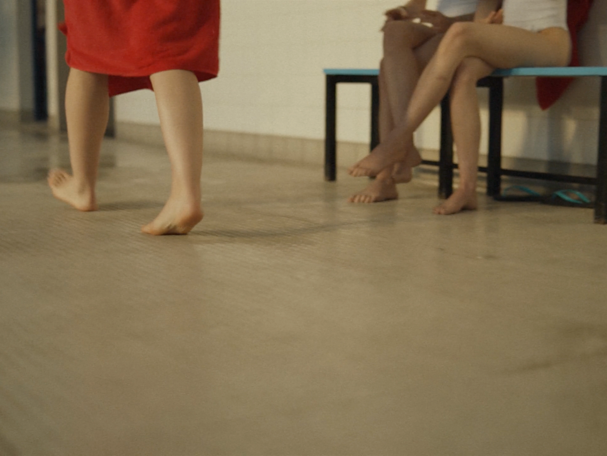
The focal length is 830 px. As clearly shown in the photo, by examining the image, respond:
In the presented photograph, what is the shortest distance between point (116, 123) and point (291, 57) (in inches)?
88.7

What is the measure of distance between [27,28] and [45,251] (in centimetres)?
756

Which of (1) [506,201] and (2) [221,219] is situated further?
(1) [506,201]

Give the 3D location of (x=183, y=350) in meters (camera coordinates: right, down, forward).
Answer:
(-0.18, 0.18, 1.26)

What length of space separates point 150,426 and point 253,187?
7.82ft

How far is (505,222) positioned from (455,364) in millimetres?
1385

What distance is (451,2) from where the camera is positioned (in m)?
3.19

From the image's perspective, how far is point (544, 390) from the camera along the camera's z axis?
3.64 feet

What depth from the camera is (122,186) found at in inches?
129

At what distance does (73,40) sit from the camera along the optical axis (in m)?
2.33

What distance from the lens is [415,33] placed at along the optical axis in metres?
2.94

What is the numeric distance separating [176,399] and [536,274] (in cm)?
100

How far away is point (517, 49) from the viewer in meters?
2.69

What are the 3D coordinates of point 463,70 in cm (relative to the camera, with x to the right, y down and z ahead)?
(52, -51, 268)

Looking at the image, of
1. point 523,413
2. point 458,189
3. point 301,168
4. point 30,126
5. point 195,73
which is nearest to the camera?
point 523,413

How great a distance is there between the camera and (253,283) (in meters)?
1.69

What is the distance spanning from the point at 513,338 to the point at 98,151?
1597 mm

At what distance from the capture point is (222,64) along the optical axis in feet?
17.0

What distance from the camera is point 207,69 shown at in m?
2.24

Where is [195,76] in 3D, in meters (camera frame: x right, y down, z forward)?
(-0.29, -0.41, 2.23)

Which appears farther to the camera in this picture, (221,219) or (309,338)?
(221,219)

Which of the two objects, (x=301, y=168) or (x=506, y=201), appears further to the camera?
(x=301, y=168)

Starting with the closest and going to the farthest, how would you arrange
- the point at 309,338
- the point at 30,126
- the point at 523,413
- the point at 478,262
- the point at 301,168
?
the point at 523,413
the point at 309,338
the point at 478,262
the point at 301,168
the point at 30,126
